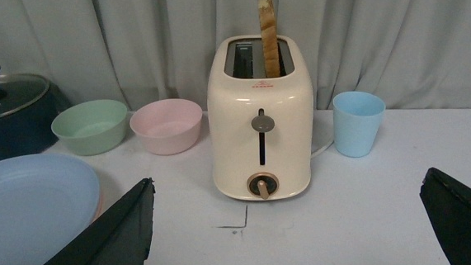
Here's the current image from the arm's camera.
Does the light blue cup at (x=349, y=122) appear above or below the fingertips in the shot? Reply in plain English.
The light blue cup at (x=349, y=122) appears above the fingertips in the shot.
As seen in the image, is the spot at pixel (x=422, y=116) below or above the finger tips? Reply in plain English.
In the image, the spot at pixel (x=422, y=116) is above the finger tips.
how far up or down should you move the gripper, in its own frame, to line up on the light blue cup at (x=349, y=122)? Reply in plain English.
The TCP, moving up or down in the end effector's frame to center on the light blue cup at (x=349, y=122), needs to go 18.9 centimetres down.
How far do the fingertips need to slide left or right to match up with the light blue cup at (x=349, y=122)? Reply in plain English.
Relative to the jaws, the side-to-side position of the light blue cup at (x=349, y=122) is 13.8 centimetres to the right.
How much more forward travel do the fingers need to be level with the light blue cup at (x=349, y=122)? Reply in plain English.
The fingertips would come level with the light blue cup at (x=349, y=122) after a forward move of 32.4 centimetres.
